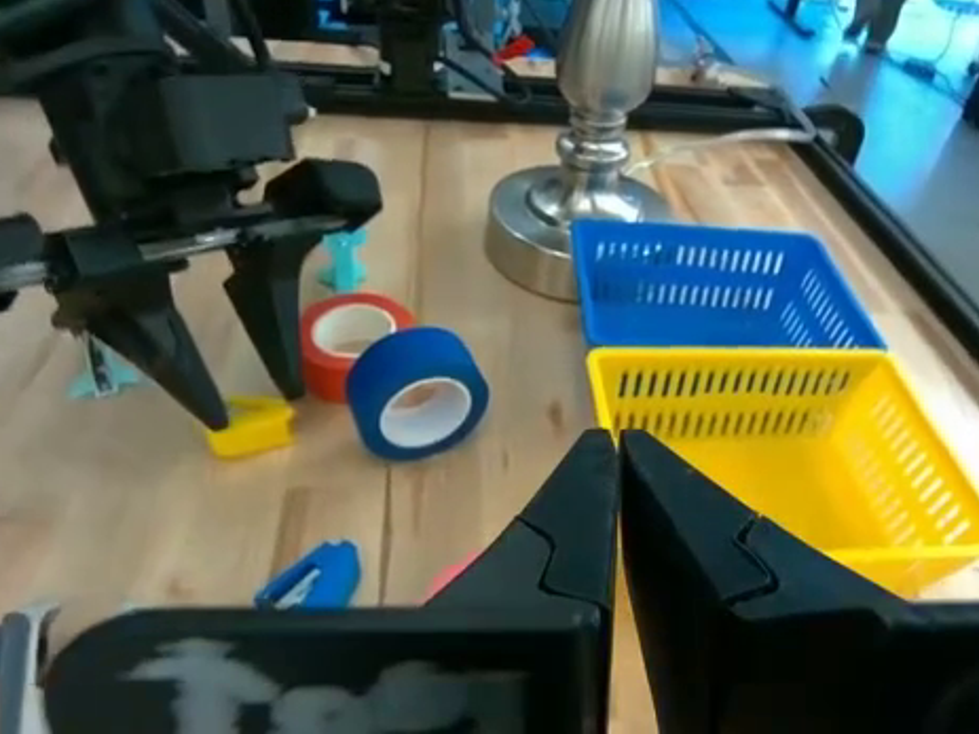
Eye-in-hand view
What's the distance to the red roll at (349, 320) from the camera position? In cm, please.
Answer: approx. 37.1 cm
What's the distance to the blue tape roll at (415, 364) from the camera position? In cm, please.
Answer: approx. 29.5 cm
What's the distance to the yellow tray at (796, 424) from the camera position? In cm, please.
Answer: approx. 35.6 cm
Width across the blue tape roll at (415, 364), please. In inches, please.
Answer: approx. 2.2 in
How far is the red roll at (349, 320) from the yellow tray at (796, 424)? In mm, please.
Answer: approx. 241 mm
